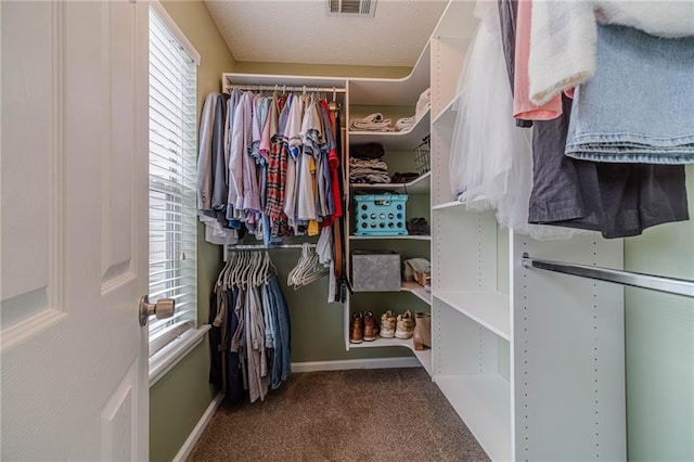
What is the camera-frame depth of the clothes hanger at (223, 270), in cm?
178.4
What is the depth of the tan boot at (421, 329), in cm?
187.5
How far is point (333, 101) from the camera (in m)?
1.92
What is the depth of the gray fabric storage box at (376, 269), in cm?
192.9
